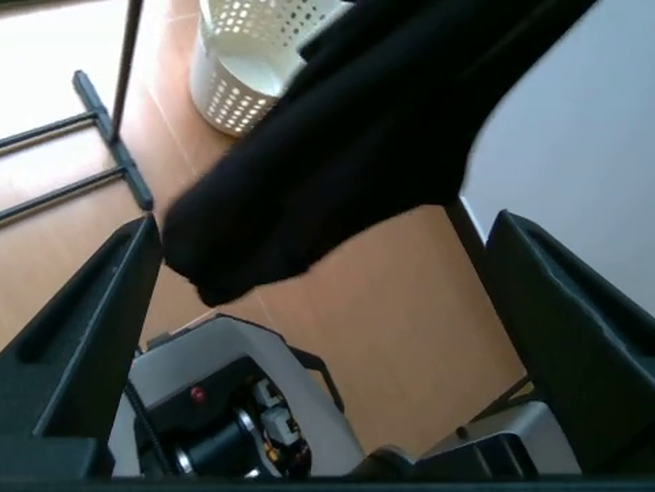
measured depth of the spot at pixel (426, 361) (cm): 154
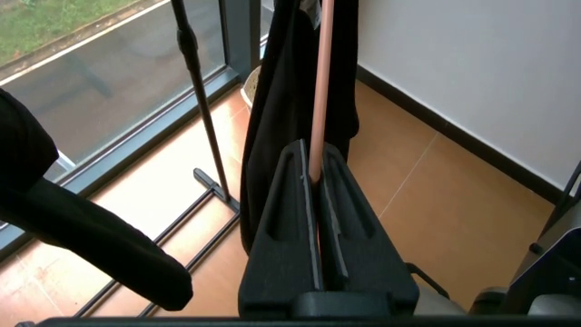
measured depth of the spot at pixel (127, 160) (cm): 126
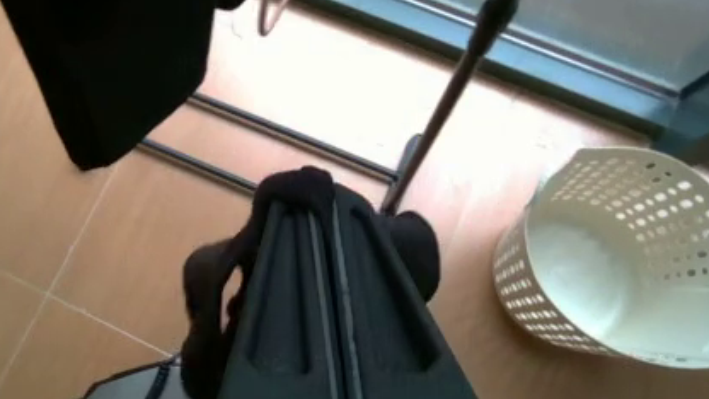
measured depth of the spot at pixel (455, 321) (cm): 132
